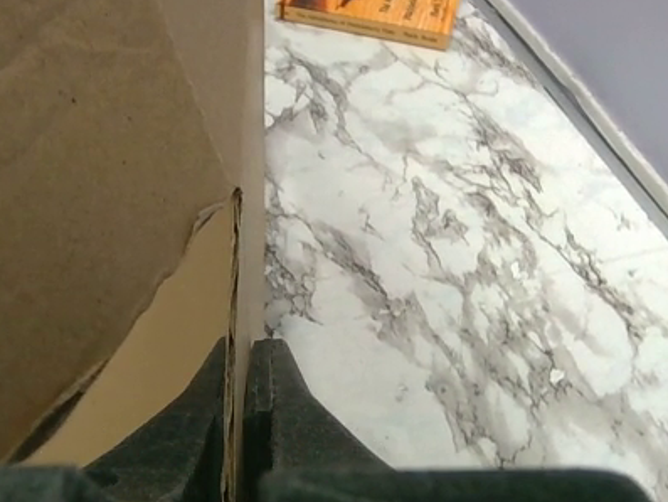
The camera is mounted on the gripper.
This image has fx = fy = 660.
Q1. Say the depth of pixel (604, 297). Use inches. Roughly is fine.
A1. About 19 inches

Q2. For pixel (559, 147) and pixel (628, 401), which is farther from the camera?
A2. Pixel (559, 147)

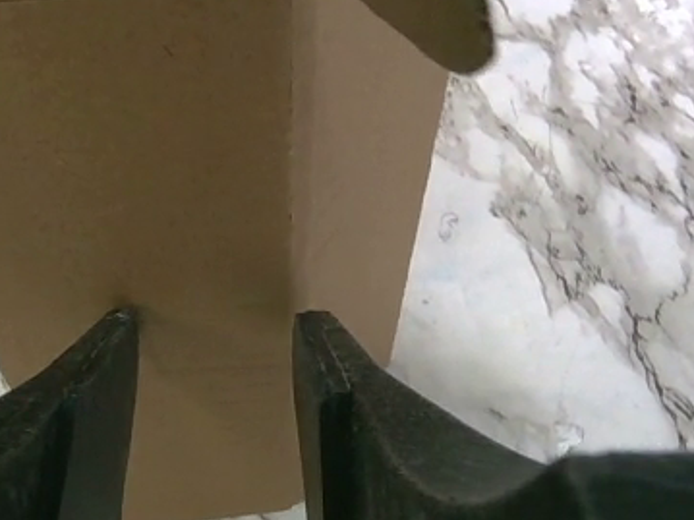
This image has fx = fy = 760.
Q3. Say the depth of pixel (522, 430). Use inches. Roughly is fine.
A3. About 10 inches

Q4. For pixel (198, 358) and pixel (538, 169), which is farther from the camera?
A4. Pixel (538, 169)

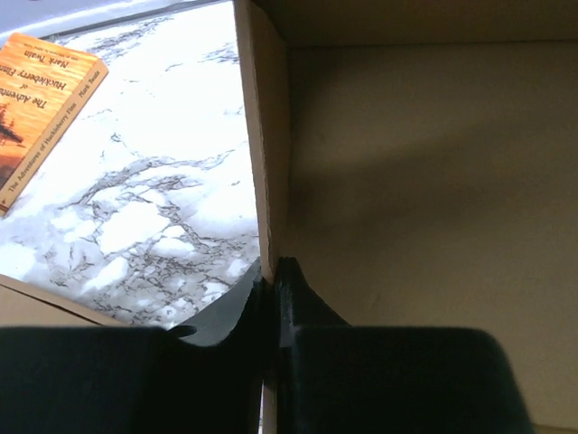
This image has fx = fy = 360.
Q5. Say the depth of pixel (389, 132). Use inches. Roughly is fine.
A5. About 7 inches

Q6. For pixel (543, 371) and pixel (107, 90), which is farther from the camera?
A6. Pixel (107, 90)

